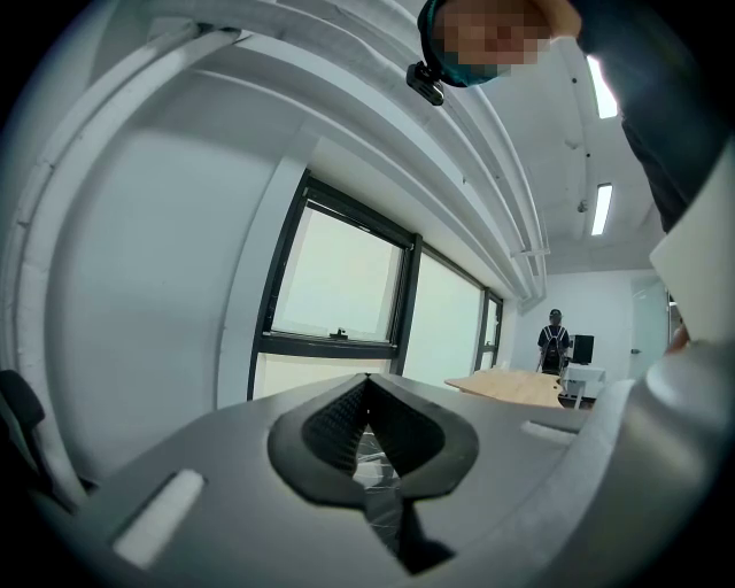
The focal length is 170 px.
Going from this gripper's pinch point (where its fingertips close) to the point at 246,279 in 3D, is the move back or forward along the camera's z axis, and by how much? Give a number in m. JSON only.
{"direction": "forward", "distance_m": 0.337}

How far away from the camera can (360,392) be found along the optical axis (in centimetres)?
9.6

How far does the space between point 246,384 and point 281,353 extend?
0.340 metres

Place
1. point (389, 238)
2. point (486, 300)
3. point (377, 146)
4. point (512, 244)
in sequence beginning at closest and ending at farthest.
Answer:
1. point (377, 146)
2. point (389, 238)
3. point (512, 244)
4. point (486, 300)

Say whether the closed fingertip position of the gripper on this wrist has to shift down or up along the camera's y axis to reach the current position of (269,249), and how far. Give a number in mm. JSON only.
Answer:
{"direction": "up", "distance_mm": 184}

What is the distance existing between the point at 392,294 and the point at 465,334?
4.363 ft

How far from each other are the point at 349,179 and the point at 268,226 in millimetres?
586

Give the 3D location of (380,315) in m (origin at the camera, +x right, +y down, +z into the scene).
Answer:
(0.097, 0.162, 1.191)

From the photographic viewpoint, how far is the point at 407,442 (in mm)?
69

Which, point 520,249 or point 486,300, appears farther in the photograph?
point 486,300

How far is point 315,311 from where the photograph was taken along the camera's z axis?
3.085 feet

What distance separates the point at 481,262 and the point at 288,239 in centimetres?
168.9

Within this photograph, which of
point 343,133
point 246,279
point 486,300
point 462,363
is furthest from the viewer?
point 486,300

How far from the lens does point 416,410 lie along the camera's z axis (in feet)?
0.220

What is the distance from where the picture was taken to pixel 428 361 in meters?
1.467

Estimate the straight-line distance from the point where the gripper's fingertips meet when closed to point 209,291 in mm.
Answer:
546

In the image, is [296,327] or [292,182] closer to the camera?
[292,182]

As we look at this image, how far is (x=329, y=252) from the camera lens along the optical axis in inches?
38.37

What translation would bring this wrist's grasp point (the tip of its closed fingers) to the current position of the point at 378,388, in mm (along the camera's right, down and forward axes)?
(-1, 4, -16)

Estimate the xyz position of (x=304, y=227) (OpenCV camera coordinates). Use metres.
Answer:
(-0.340, -0.353, 0.890)

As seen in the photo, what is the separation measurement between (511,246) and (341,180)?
1.747 m

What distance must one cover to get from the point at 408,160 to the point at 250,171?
86.5 centimetres

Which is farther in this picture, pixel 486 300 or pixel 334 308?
pixel 486 300

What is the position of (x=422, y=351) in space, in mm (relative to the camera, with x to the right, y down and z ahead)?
(476, 518, 1408)

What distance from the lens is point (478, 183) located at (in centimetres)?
85.9

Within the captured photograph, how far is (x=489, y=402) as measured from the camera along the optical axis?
65mm

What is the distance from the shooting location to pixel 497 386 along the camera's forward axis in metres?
1.002
